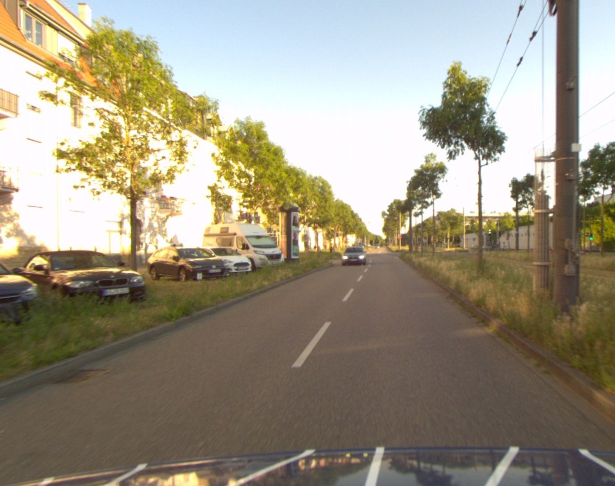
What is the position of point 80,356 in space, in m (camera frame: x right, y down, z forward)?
(-3.17, 1.66, 6.50)

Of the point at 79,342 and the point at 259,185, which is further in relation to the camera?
the point at 259,185

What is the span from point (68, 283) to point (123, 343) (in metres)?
3.20

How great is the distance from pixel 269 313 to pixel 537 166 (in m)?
7.09

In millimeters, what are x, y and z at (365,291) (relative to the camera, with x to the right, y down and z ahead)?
(2248, 1717, 13942)

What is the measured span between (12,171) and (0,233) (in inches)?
116

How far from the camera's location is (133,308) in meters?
10.3

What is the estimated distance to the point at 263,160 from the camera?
29.2 meters

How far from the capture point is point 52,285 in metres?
9.73

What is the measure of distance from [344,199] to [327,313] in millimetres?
62457

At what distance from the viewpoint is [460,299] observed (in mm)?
10073

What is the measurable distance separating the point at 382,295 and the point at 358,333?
5877mm

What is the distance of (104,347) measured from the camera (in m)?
7.11

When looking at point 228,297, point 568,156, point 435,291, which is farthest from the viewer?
point 435,291

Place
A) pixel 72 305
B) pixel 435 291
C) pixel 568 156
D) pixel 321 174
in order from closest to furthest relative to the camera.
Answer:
1. pixel 568 156
2. pixel 72 305
3. pixel 435 291
4. pixel 321 174

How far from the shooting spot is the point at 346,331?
7.79 m

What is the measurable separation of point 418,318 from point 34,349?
6.63 metres

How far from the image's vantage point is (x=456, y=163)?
1435cm

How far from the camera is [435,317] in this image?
8.64 metres

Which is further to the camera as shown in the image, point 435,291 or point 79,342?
point 435,291

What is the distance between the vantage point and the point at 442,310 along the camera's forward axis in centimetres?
951

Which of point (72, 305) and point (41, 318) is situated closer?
point (41, 318)

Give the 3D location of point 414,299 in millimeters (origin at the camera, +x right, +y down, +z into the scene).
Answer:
(3380, 1726, 11707)
